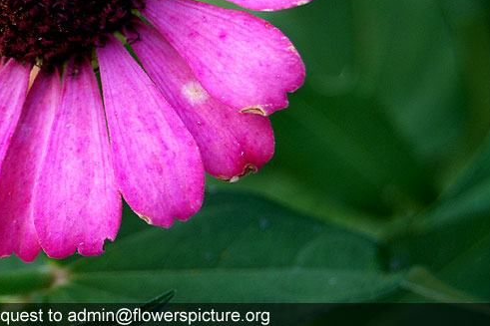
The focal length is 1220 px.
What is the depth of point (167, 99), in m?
0.121
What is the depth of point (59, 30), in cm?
12.4
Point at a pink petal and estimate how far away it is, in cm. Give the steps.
Pixel: (78, 172)
Endpoints: (74, 252), (82, 59)
Span in pixels = sqrt((82 - 74)^2 + (252 - 59)^2) = 193 px
Physical span: about 1.8 cm
Distance = focal length * physical span / span in pixels = 1220 * 1.8 / 193 = 11.4 cm
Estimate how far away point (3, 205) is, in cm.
11.8
